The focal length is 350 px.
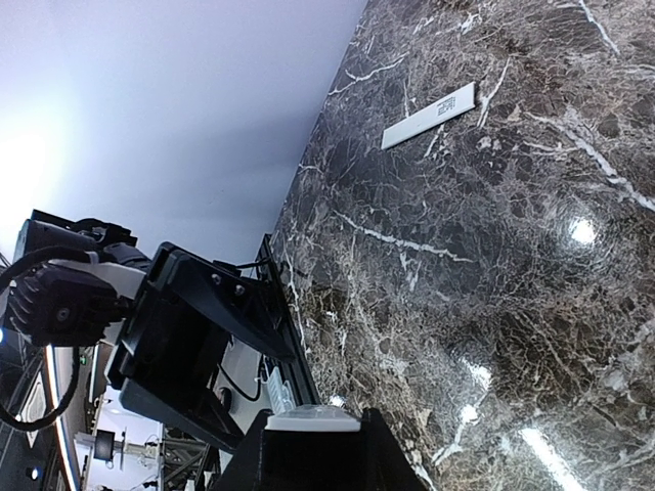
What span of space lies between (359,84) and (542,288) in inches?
18.09

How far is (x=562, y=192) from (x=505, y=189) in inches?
1.96

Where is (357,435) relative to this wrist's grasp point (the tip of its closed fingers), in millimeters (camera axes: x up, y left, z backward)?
(13, -8, 29)

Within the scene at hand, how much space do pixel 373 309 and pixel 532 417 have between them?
20.4 centimetres

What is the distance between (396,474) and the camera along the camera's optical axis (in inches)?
2.49

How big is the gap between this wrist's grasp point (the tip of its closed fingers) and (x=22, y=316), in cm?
13.3

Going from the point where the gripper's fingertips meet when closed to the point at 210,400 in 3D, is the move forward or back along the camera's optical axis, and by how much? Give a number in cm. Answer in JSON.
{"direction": "forward", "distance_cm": 10.5}

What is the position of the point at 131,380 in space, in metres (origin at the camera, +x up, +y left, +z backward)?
(-0.076, 0.105, -0.170)

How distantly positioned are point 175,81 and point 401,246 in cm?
58.0

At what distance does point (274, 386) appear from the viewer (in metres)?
0.53

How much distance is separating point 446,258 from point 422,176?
9.7 centimetres

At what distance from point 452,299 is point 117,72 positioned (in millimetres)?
732

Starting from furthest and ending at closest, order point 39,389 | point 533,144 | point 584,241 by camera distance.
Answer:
1. point 39,389
2. point 533,144
3. point 584,241

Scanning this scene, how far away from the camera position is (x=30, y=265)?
12.1cm

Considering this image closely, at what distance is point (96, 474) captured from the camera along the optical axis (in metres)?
2.43

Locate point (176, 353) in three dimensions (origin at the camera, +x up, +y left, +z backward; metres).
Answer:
(-0.068, 0.090, -0.204)

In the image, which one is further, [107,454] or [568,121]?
[107,454]

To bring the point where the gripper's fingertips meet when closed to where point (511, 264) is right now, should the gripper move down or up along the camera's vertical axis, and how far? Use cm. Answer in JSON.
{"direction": "up", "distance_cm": 4.0}

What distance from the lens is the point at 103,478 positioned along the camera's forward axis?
96.96 inches

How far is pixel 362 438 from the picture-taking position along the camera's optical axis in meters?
0.07

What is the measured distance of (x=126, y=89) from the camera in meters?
0.60

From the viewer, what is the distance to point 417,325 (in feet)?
0.93

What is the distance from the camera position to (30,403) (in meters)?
3.39

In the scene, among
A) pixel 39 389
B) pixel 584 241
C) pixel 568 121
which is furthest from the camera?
pixel 39 389

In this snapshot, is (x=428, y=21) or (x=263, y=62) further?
(x=263, y=62)

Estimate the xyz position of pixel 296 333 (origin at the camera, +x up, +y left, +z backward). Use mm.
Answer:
(-131, 32, -514)
